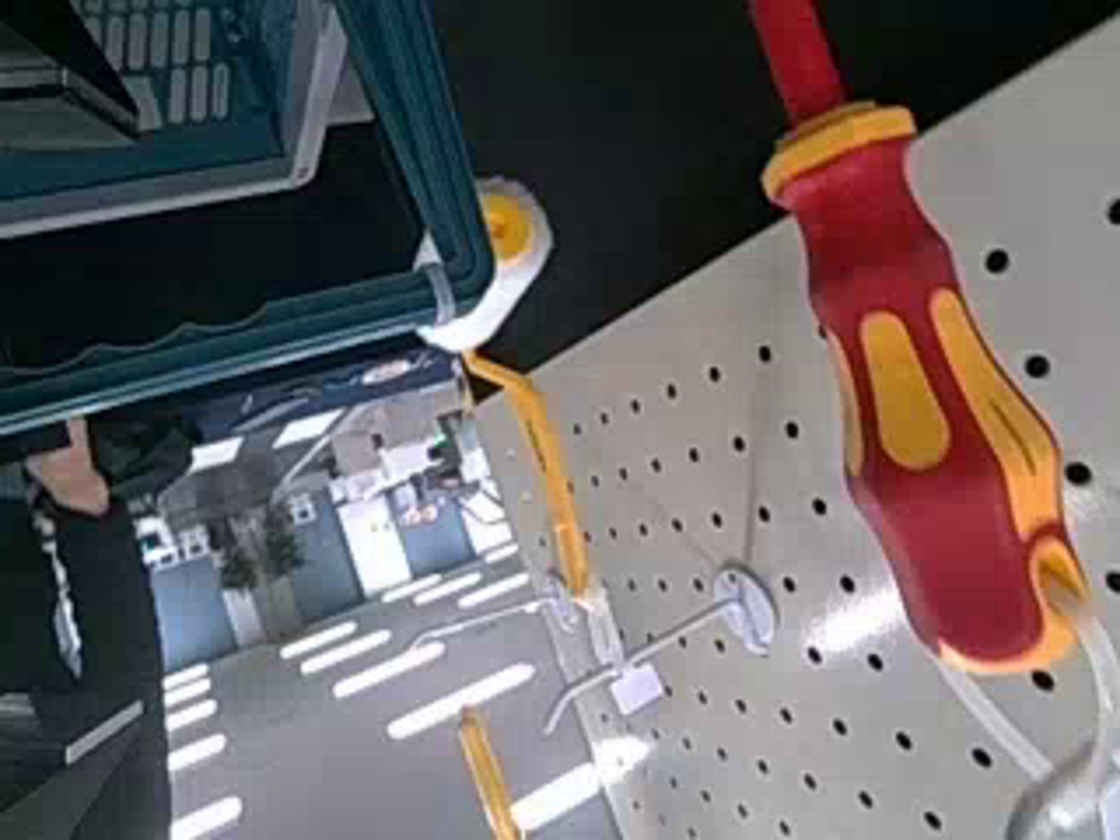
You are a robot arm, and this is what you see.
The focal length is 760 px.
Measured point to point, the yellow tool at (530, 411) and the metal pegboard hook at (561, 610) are 21.4 centimeters apart.
